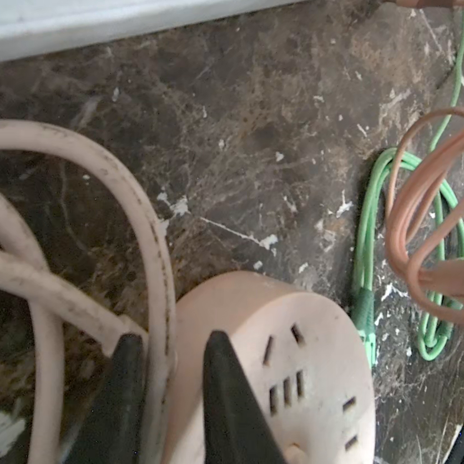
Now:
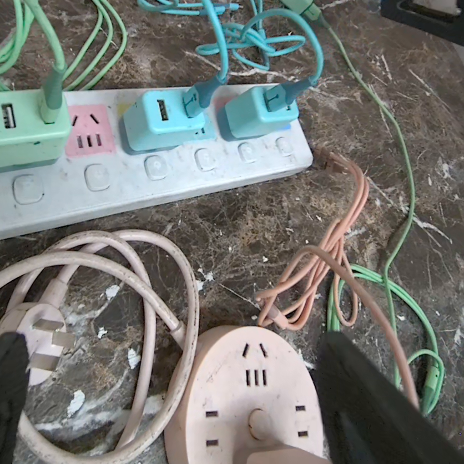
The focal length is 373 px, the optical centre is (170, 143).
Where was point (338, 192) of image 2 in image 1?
[385, 31]
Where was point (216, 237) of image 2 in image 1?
[196, 122]
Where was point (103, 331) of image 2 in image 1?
out of view
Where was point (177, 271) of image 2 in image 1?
[111, 207]
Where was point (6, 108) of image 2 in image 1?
out of view
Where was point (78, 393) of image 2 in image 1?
out of view
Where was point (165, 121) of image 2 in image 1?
out of view
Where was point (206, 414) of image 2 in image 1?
out of view
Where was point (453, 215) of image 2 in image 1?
out of view
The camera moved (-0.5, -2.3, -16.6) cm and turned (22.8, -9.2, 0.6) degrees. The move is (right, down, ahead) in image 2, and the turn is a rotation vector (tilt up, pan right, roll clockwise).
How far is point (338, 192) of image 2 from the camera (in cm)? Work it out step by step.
Same point in image 1: (385, 31)
Lens distortion: small, but non-square pixels can throw off triangulation
Depth by eye ≈ 37.1 cm
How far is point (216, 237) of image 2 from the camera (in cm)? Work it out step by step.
Same point in image 1: (196, 122)
Lens distortion: small, but non-square pixels can throw off triangulation
Depth by eye ≈ 29.2 cm
